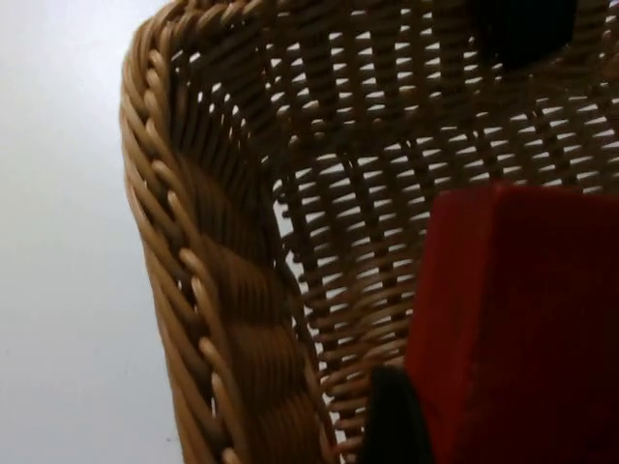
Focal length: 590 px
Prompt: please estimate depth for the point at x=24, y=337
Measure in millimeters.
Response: 321 millimeters

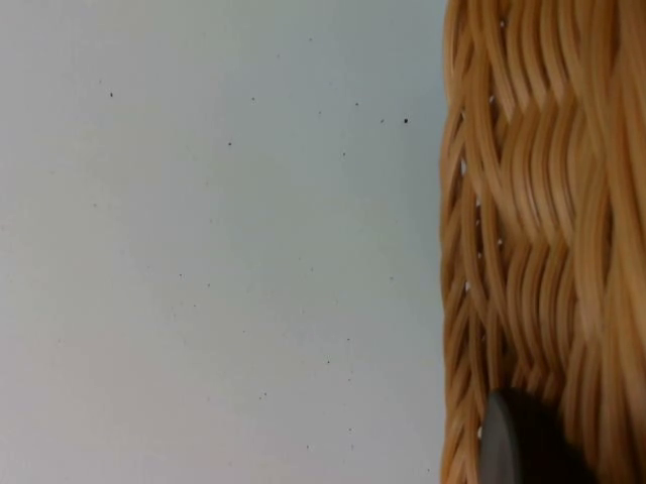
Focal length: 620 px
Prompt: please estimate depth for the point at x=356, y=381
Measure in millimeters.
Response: 284 millimeters

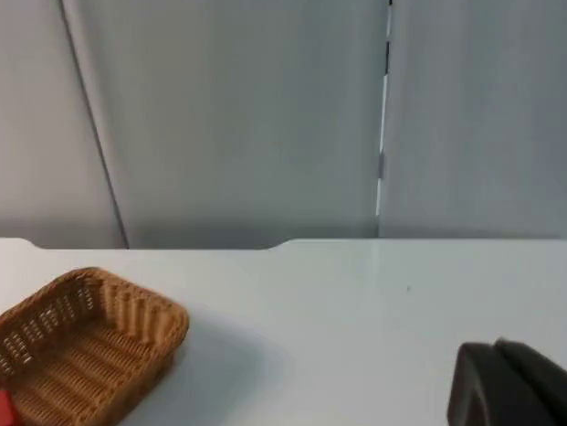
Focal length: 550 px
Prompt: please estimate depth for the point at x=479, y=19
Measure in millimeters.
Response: 674 millimeters

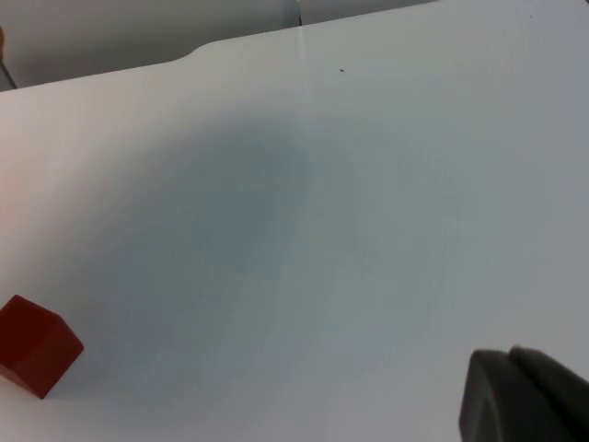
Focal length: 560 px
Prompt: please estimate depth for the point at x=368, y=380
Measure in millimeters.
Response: 398 millimeters

